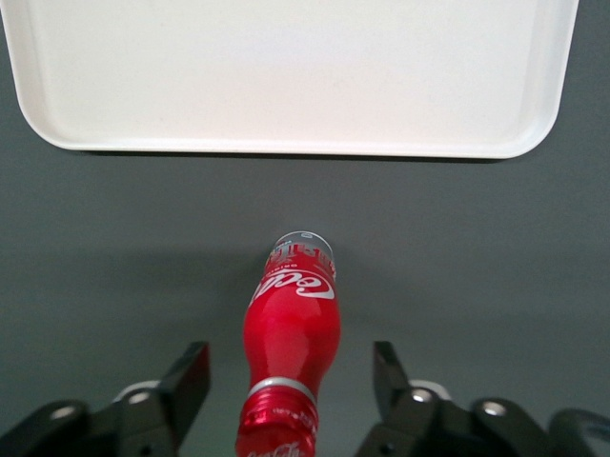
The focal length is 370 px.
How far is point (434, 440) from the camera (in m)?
0.085
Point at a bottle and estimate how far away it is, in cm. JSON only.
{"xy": [291, 357], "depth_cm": 14.6}
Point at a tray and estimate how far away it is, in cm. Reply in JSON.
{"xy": [287, 147], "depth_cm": 27.2}
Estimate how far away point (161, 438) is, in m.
0.089
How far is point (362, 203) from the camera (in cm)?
28.4
